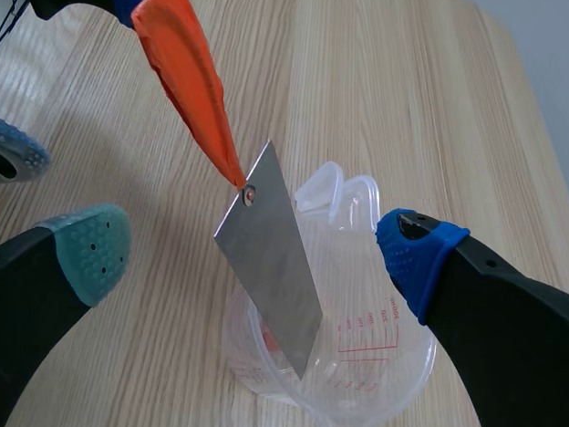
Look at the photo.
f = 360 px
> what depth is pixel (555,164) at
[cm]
It's about 47.6 cm away.
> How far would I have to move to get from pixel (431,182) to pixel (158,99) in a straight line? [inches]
It comes to 10.3 in.
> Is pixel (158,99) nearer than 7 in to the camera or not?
No
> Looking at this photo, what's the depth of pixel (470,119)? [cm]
Estimated at 43.3 cm.
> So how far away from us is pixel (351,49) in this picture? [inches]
Somewhere near 15.4 in.
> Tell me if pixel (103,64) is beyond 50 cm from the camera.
No
